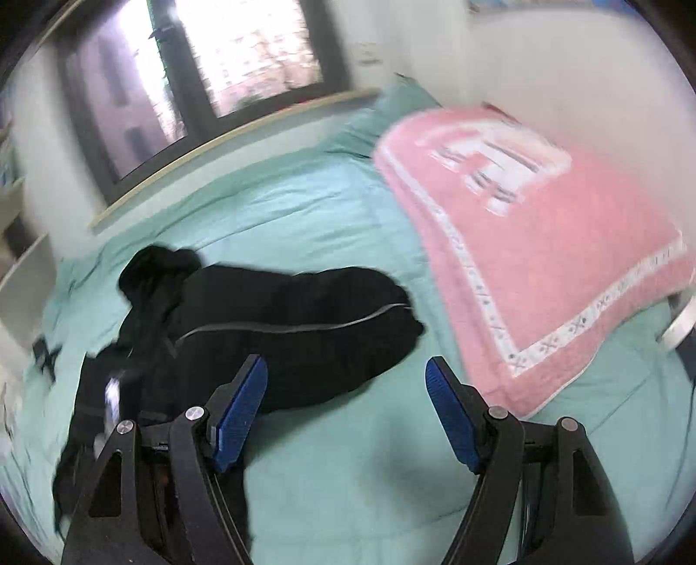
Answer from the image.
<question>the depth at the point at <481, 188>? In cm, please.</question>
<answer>approximately 31 cm</answer>
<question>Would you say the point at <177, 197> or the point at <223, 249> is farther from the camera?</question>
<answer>the point at <177, 197></answer>
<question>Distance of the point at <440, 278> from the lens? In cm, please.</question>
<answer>approximately 35 cm</answer>
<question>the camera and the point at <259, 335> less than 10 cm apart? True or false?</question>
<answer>false</answer>
